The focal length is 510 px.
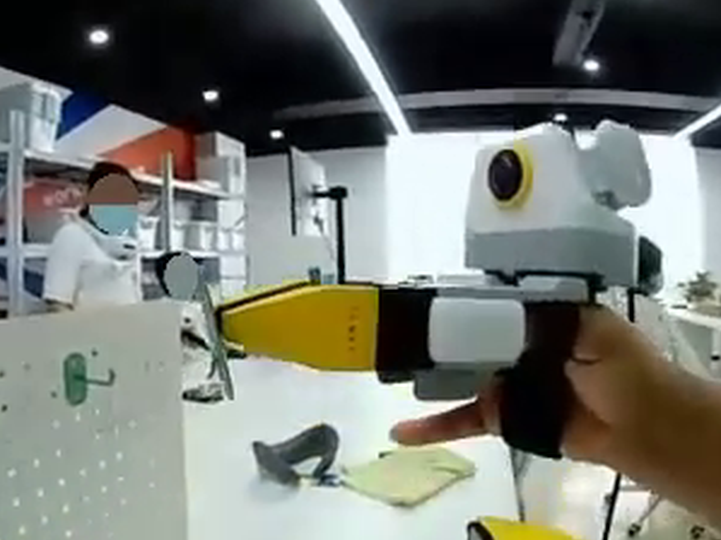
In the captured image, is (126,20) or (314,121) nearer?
(126,20)

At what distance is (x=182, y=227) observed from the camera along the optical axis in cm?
403.2

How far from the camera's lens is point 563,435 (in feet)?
0.726

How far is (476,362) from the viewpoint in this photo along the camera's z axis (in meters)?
0.160

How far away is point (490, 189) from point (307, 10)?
3675 millimetres

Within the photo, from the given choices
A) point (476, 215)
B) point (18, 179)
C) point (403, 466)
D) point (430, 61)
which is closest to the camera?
point (476, 215)

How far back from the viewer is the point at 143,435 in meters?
0.447

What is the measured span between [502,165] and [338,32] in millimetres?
3124

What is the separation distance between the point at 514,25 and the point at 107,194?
3.410 m

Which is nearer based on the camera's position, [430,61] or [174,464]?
[174,464]

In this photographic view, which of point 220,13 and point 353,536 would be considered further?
point 220,13

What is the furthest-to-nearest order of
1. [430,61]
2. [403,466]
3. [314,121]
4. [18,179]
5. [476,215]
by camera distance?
[314,121]
[430,61]
[18,179]
[403,466]
[476,215]

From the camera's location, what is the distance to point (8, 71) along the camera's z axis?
8.786 ft

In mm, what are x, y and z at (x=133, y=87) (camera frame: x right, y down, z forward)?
(-1914, -1655, 3989)

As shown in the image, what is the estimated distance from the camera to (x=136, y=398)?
17.23 inches

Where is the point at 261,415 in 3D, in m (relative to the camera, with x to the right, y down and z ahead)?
(-0.251, 0.385, 1.289)

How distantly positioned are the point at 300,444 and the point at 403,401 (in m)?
0.572

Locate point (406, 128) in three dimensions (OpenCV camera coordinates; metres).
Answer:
(0.559, -1.544, 5.529)

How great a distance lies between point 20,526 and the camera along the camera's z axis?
0.283m

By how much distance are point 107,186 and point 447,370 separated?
184.5cm

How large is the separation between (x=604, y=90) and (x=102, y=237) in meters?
4.752

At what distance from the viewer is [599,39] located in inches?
152.53

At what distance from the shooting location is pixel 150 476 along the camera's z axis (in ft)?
1.496
